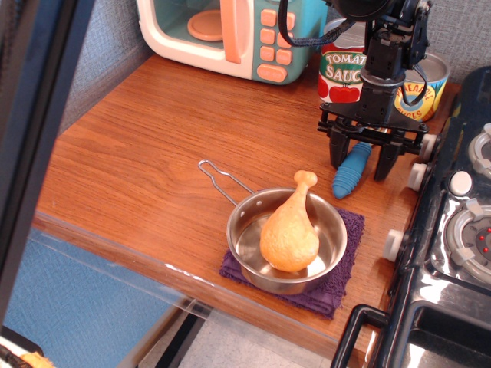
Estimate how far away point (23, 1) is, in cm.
14.0
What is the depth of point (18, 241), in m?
0.172
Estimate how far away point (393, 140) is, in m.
0.444
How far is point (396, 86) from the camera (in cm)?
40.7
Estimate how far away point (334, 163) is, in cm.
48.7
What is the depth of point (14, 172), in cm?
15.7
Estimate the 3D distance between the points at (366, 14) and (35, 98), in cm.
23.7
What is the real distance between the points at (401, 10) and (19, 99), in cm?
29.2
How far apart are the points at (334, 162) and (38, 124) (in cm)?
36.7
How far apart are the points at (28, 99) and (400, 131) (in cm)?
37.1
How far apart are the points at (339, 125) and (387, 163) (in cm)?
6.0
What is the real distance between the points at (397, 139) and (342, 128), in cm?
5.3
